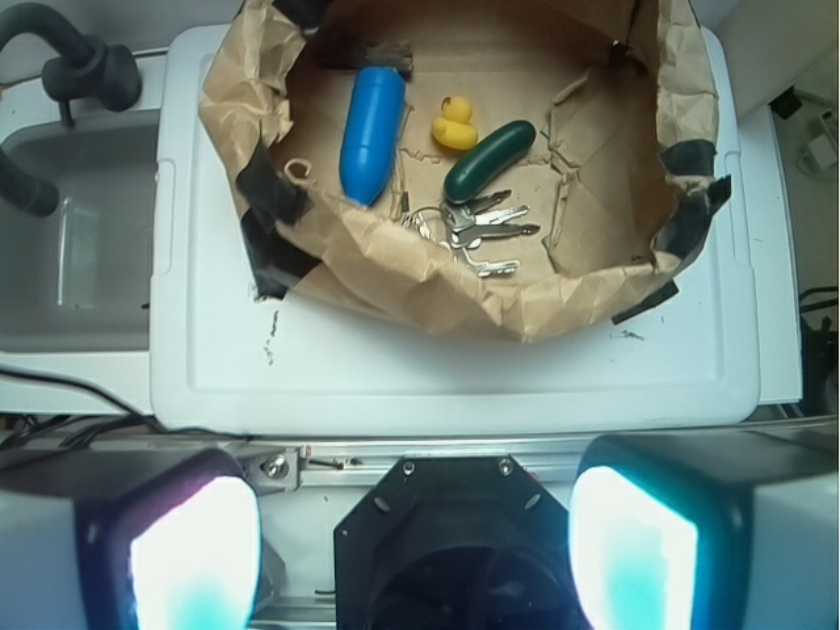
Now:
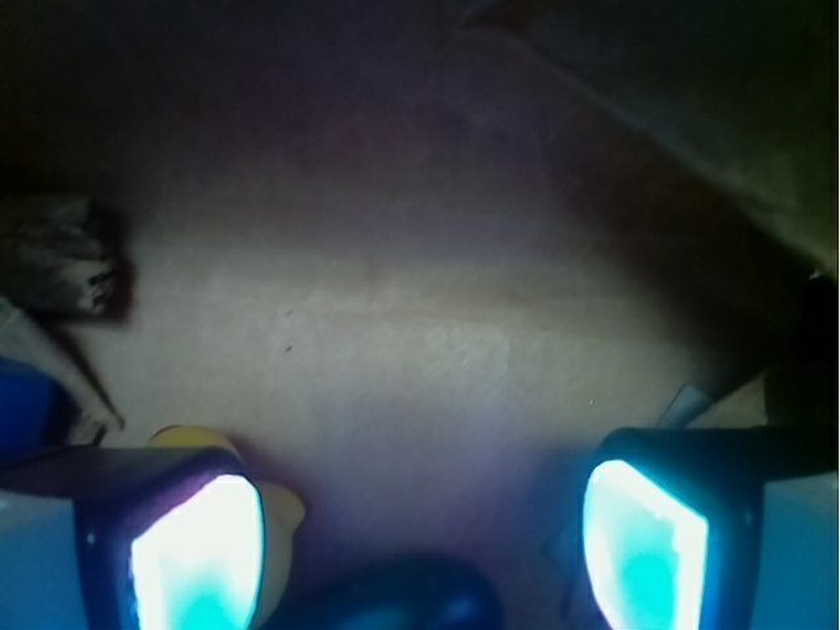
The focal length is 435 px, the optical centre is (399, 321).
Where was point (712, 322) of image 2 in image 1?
[565, 77]
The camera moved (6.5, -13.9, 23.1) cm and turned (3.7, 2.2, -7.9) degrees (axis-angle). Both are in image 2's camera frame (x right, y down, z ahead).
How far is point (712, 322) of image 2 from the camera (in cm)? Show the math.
In image 1: (565, 77)
Lens distortion: too large to triangulate
Depth by eye ~ 8.6 cm
